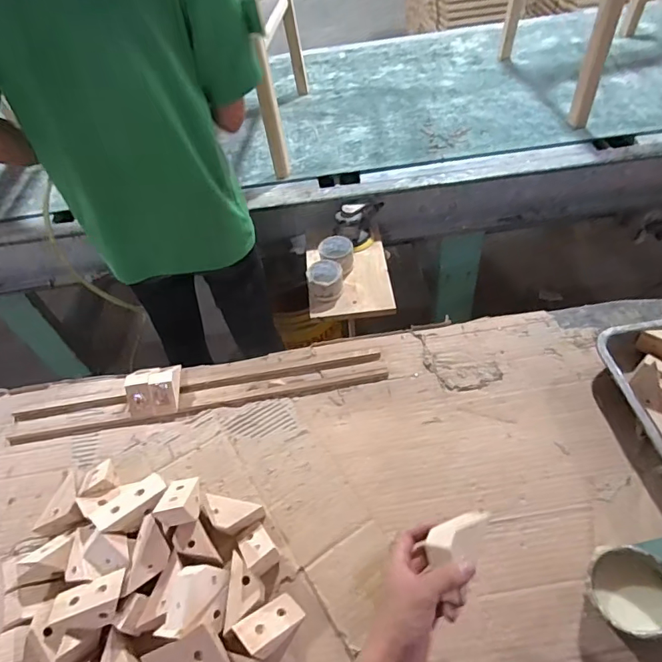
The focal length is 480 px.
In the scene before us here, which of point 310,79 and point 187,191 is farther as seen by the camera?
point 310,79

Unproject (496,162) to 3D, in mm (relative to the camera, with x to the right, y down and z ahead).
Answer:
(410, -419, 1186)

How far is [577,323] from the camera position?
0.753 m

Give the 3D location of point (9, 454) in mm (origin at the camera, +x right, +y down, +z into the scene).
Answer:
(-474, 182, 704)

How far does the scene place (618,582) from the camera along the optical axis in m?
0.510

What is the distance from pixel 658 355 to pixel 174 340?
106.1cm

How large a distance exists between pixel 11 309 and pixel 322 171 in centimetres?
99.7

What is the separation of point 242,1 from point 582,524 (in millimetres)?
885

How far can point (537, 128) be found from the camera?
1274 mm

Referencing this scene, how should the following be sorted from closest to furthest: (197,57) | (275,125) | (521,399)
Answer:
(521,399)
(197,57)
(275,125)

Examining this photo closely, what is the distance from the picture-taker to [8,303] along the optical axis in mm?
1389

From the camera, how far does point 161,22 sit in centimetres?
68.4

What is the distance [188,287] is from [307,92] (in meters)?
0.824

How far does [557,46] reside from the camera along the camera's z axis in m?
1.604

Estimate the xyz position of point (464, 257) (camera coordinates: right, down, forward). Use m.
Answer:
(0.386, -0.213, 1.378)

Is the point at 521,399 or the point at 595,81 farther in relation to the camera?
the point at 595,81

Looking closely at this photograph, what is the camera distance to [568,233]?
1.737 meters

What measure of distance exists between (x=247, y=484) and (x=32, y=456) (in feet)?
1.097

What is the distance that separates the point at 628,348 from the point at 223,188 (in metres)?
0.734

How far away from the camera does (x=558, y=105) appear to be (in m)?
1.334

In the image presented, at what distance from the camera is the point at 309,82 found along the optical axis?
161.7cm

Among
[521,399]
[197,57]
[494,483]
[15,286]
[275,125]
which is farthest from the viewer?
[15,286]
